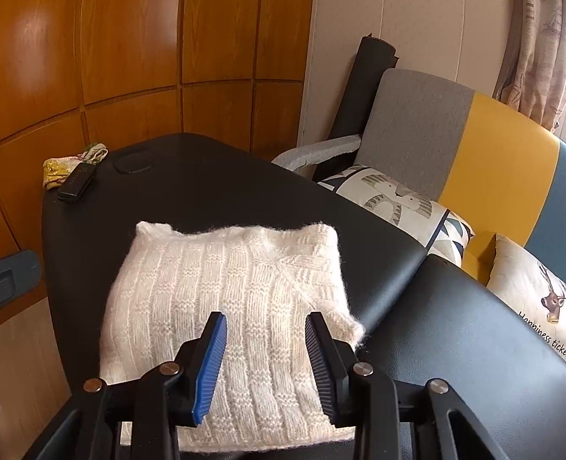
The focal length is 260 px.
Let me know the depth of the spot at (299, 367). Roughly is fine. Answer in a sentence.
The spot at (299, 367) lies at roughly 19cm from the camera.

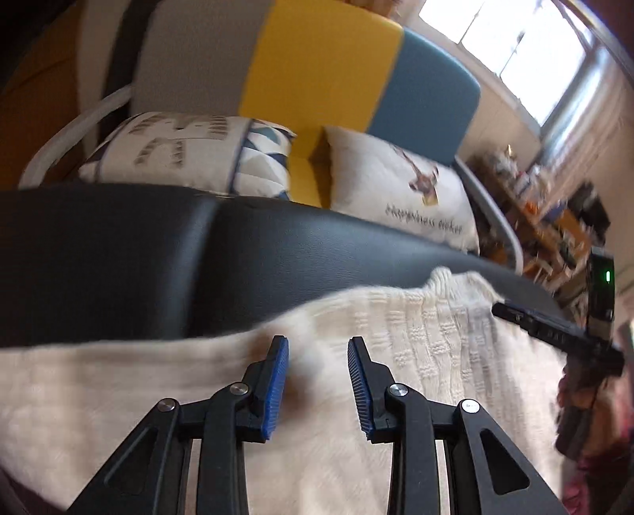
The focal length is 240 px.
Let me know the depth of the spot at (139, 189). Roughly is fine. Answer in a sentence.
The spot at (139, 189) lies at roughly 21cm from the camera.

